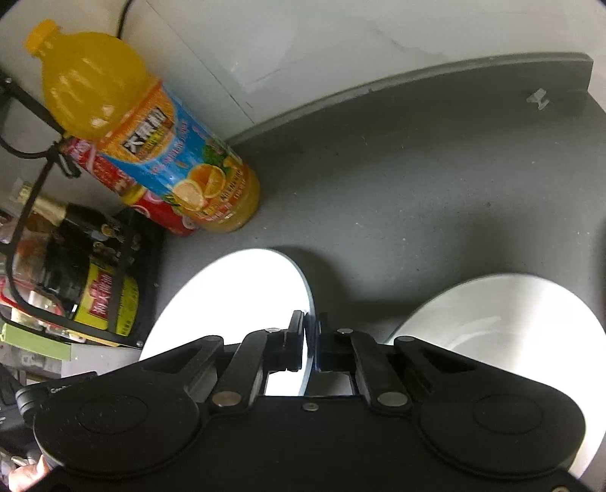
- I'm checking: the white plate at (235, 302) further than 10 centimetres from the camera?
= Yep
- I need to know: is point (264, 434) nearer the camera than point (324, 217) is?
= Yep
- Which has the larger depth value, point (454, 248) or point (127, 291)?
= point (127, 291)
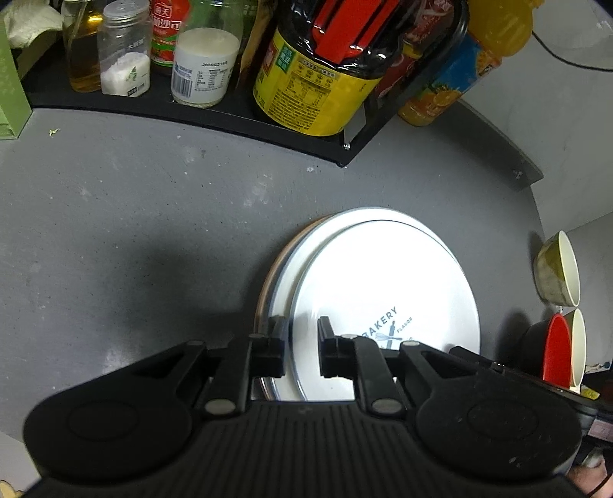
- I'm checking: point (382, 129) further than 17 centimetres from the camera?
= Yep
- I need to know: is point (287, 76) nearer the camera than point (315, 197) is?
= Yep
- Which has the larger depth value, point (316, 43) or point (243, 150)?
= point (243, 150)
